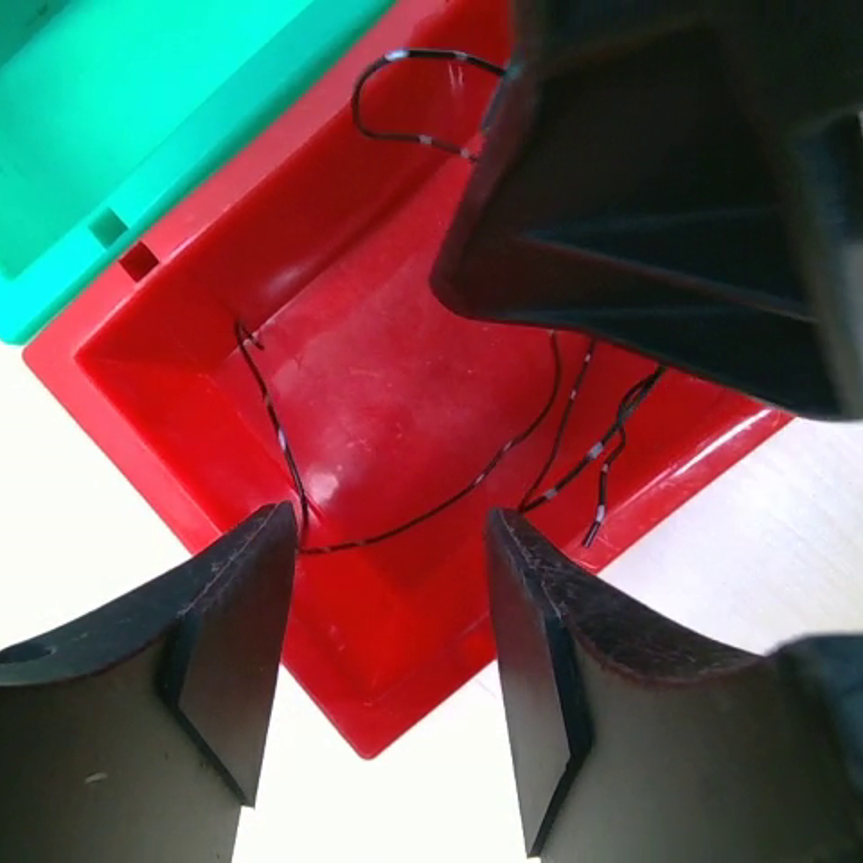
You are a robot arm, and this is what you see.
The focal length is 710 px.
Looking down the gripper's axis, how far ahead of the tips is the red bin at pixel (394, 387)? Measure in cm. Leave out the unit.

7.3

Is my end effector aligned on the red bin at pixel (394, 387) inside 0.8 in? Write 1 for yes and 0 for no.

0

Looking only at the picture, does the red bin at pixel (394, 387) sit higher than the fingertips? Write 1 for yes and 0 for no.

1

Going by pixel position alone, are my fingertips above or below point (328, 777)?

above

